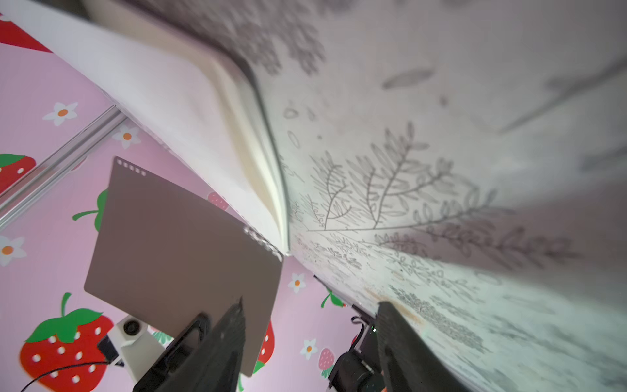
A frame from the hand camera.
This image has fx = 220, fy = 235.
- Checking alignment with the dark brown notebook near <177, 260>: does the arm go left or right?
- Left.
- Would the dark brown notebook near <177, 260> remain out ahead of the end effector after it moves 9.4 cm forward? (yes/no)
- Yes.
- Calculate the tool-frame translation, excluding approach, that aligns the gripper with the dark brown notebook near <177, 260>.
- Left 16.2 cm; down 9.7 cm.
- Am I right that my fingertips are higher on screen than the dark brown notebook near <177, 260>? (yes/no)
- No.
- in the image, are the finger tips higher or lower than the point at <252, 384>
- Higher.
